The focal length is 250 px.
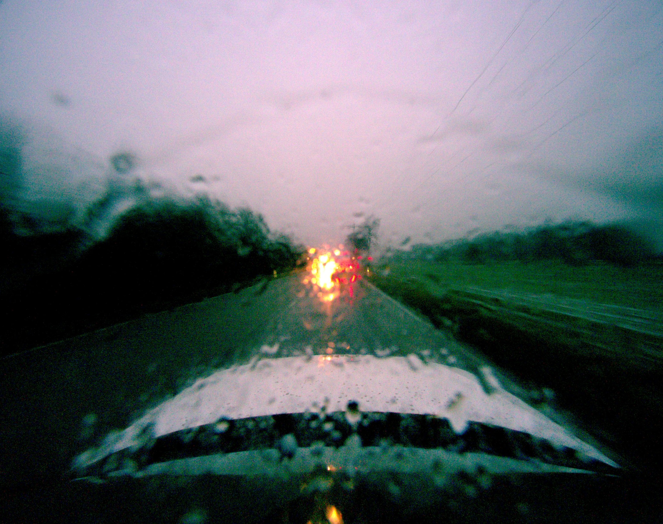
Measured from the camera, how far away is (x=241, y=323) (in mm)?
6297

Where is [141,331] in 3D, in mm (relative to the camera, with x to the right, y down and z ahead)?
(-4394, 1583, 5589)

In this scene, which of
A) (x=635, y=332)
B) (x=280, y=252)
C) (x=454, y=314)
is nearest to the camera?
(x=454, y=314)

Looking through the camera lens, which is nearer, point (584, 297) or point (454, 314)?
point (454, 314)

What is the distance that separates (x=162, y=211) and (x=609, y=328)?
2270cm

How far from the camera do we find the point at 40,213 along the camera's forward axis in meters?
9.07

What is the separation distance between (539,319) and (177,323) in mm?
13133

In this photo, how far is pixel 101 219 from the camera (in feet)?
42.6

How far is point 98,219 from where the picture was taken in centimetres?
1295

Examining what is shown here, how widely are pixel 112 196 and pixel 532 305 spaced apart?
23810 millimetres

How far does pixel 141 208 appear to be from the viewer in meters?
14.0

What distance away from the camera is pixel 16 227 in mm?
8799

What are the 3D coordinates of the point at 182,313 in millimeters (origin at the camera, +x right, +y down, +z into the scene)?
(-4821, 1623, 7766)

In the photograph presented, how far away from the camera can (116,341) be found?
501 cm

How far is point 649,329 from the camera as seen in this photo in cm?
995

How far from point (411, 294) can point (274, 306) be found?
18.3 feet

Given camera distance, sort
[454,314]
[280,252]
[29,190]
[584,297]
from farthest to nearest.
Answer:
[280,252]
[584,297]
[29,190]
[454,314]

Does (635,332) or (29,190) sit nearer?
(635,332)

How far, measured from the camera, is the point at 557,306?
48.5ft

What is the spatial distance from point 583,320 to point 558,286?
19189 millimetres

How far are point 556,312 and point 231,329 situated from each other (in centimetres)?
1458

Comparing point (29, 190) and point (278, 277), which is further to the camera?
point (278, 277)

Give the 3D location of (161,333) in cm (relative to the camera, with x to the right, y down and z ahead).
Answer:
(-387, 159, 548)
